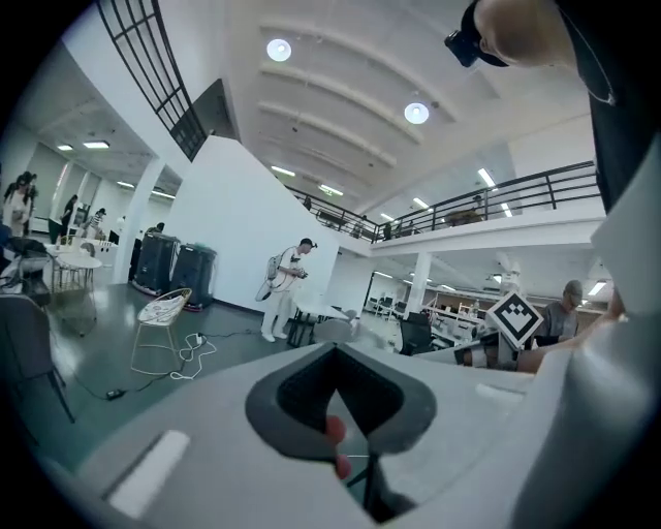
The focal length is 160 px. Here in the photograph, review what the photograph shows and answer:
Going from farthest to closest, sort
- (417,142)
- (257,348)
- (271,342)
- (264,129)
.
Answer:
(264,129)
(417,142)
(271,342)
(257,348)

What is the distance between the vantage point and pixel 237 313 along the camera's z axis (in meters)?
2.61

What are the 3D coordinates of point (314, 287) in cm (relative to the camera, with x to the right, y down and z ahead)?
(-38.5, 41.2, 326.0)

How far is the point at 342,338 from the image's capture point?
1609mm

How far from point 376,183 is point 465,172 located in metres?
3.41

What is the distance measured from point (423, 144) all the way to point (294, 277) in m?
5.28

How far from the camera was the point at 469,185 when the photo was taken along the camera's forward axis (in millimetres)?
3884

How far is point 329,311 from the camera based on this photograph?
2086mm

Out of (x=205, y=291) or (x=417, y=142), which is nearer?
(x=205, y=291)

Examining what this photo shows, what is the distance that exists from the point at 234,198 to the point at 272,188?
78.1 centimetres

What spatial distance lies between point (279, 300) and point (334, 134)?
5409 millimetres

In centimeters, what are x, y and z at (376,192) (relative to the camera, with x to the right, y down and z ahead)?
(179.7, -311.4, 591.2)

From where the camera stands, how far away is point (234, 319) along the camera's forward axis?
2.32 meters

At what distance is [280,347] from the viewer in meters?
2.00

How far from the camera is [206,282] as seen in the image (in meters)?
2.19

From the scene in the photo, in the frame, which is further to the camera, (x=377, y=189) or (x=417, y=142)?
(x=377, y=189)

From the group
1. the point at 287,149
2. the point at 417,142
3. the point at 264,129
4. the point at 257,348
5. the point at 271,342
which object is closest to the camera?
the point at 257,348

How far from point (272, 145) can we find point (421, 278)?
7144 mm

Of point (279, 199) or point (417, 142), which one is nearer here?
point (279, 199)

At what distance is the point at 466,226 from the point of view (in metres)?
2.21

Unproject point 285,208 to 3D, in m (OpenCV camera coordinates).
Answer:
(-0.971, -1.242, 3.021)

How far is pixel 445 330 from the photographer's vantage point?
2.29m

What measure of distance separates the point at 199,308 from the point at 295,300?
1689 mm
